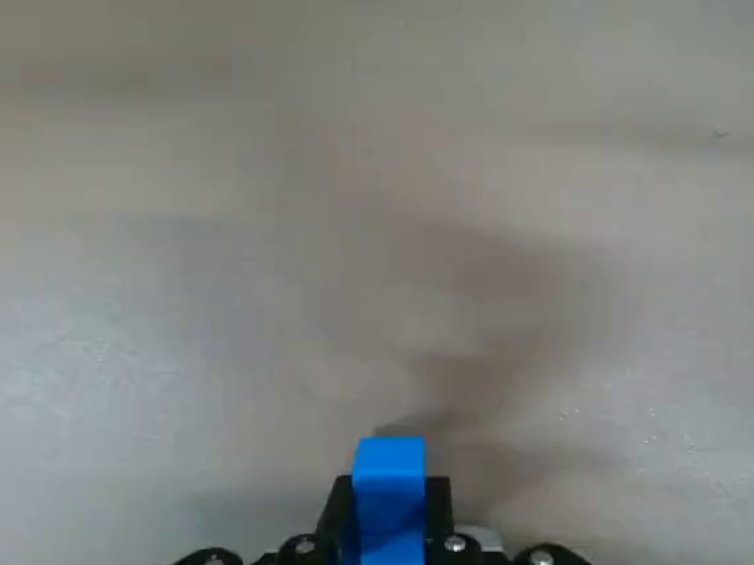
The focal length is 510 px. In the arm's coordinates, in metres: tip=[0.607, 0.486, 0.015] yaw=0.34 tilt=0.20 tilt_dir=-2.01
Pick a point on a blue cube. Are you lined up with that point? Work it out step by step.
Blue cube: pixel (390, 478)
Going straight down, the gripper lands at: (396, 498)
Error right in the image ≈ 0.003 m
Error up in the image ≈ 0.018 m
Image right, in the arm's axes = (cos(yaw), sin(yaw)) = (cos(0.34), sin(0.34)) = (0.943, 0.333)
Image up, in the arm's axes = (-sin(yaw), cos(yaw)) = (-0.333, 0.943)
Move = error right · image right + error up · image up = 0.003 · (0.943, 0.333) + 0.018 · (-0.333, 0.943) = (-0.003, 0.018) m
Target = tip + move = (0.607, 0.486) + (-0.003, 0.018) = (0.604, 0.504) m
Distance to move = √((-0.003)² + 0.018²) = 0.018 m
Lined up (within 0.02 m)? 0.018 < 0.02, so yes
